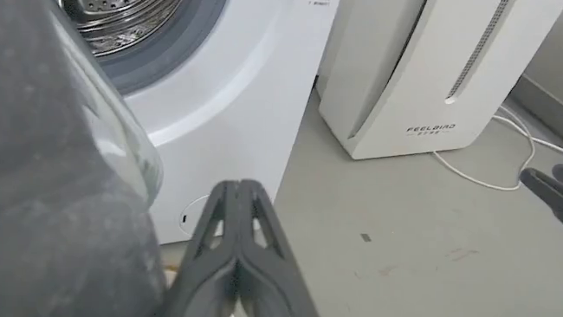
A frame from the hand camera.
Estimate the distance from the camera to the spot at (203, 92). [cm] I'd say 54.2 cm.
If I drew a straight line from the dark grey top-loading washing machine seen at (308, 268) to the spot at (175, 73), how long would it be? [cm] I don't see a dark grey top-loading washing machine.
